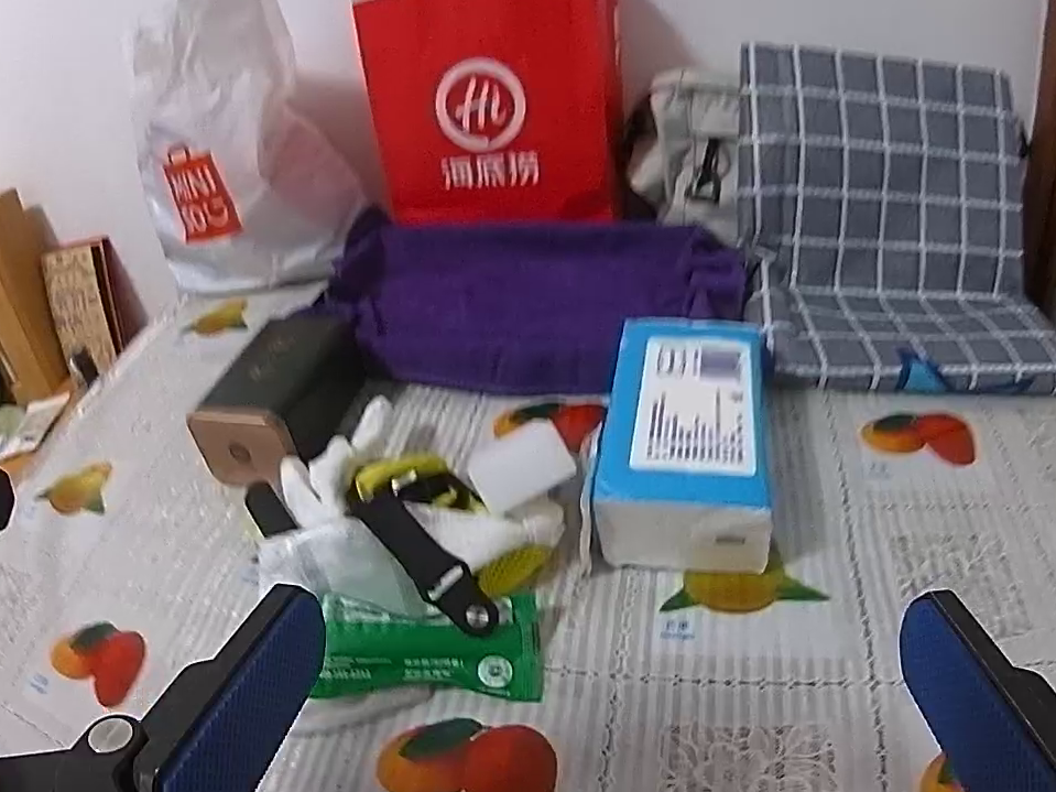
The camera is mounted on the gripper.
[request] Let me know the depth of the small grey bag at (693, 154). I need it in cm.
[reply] About 59.8 cm
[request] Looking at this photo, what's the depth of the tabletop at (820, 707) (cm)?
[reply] About 28.5 cm
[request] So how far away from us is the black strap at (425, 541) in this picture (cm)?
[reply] About 32.3 cm
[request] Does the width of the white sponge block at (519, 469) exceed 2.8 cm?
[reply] Yep
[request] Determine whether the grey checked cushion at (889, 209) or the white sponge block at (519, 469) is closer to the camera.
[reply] The white sponge block
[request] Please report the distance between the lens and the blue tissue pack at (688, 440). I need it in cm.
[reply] About 35.4 cm
